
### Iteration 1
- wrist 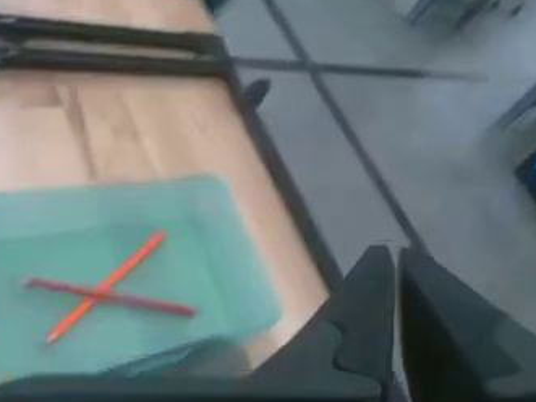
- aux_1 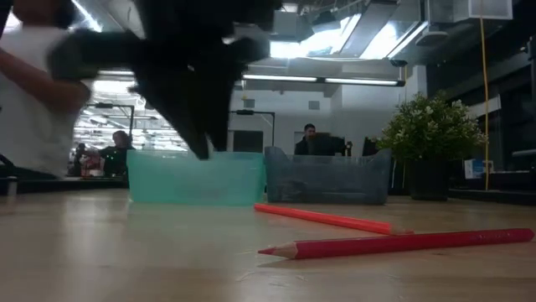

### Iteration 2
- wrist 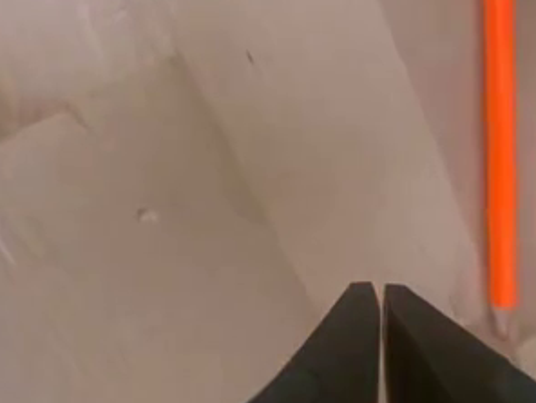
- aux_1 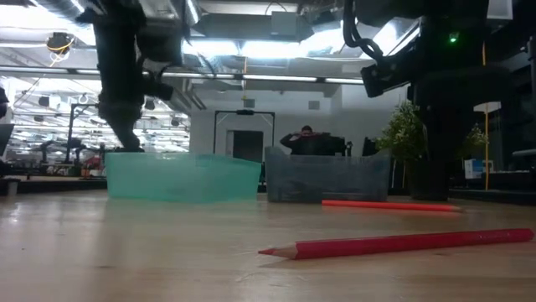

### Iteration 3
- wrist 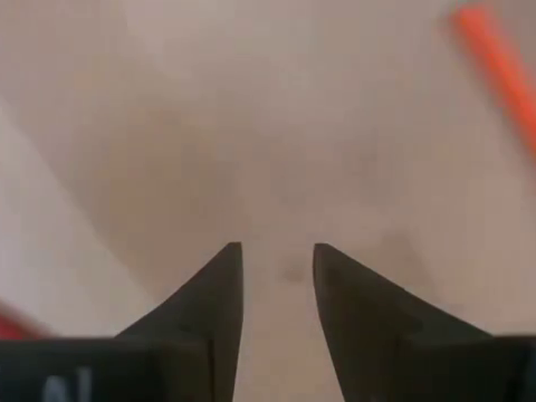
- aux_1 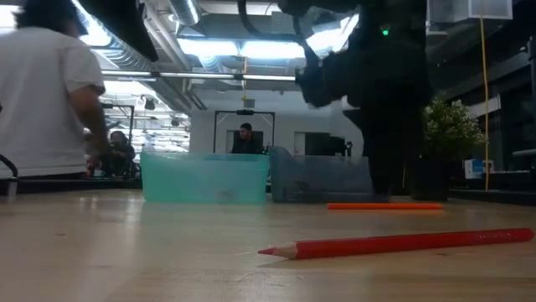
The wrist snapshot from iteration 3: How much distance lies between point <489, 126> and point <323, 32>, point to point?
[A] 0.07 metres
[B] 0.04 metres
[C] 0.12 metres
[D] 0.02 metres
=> A
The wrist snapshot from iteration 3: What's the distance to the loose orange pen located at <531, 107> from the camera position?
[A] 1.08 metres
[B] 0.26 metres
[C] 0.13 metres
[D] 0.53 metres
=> C
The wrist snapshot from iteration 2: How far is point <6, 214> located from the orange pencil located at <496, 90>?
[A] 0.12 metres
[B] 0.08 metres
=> A
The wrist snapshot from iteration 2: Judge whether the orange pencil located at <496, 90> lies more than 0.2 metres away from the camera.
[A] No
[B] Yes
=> A
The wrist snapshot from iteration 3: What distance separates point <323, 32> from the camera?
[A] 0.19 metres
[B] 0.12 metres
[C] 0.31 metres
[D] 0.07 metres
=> B
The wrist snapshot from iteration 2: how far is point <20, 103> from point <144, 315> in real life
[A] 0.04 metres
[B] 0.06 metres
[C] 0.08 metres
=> B
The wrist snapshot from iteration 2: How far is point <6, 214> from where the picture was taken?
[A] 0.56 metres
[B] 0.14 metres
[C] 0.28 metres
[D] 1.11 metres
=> B
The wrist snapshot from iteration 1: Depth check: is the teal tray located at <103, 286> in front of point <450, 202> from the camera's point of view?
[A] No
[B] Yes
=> B
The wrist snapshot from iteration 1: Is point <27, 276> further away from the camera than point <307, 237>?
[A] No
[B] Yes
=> A
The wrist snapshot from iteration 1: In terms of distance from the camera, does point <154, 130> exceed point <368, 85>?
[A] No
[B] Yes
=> A
